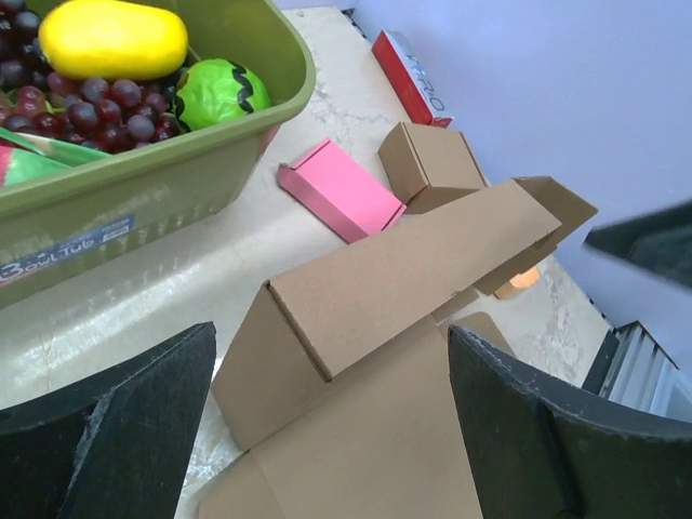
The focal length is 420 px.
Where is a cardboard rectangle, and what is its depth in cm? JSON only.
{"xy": [318, 318], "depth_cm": 21.4}
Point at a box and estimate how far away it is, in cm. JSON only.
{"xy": [325, 181], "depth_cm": 48.1}
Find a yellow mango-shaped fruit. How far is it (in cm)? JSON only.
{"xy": [90, 38], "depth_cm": 31.5}
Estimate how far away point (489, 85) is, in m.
0.67
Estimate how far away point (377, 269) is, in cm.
24.7
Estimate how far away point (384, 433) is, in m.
0.40
